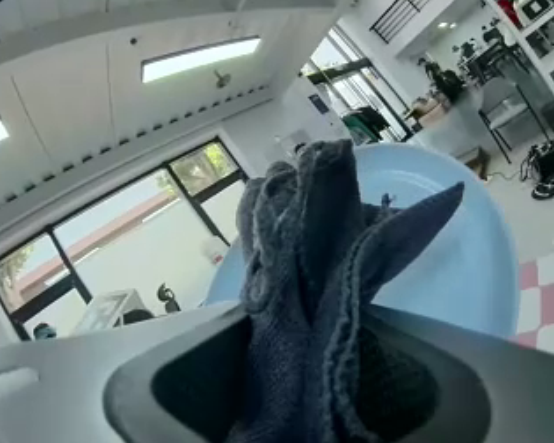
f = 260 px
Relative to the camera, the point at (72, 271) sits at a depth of 113 inches.
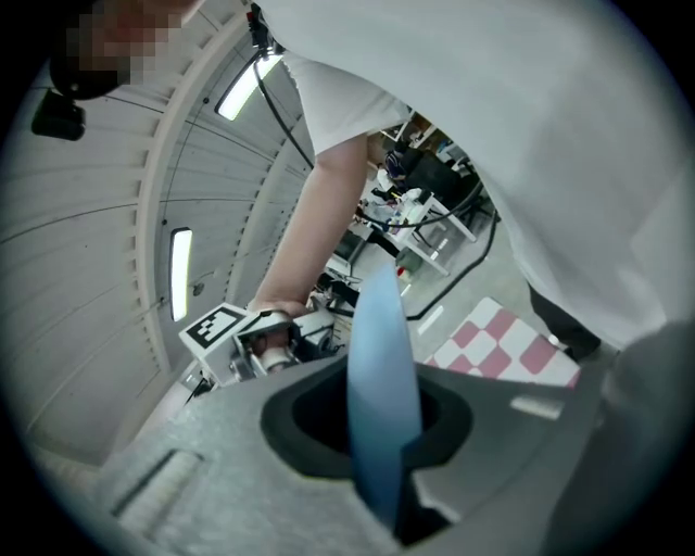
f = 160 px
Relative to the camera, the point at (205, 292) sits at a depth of 95 inches.
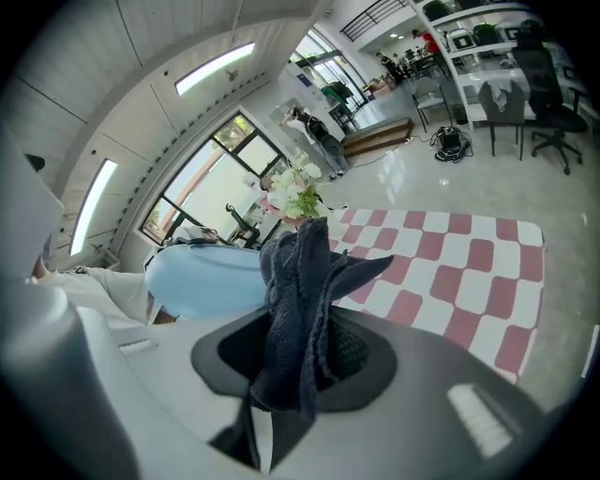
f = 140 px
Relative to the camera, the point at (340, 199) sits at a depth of 88 inches.
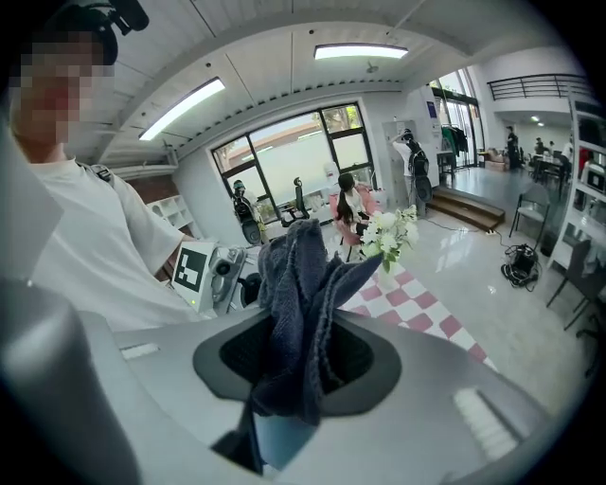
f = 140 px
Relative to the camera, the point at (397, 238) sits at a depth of 16 inches.
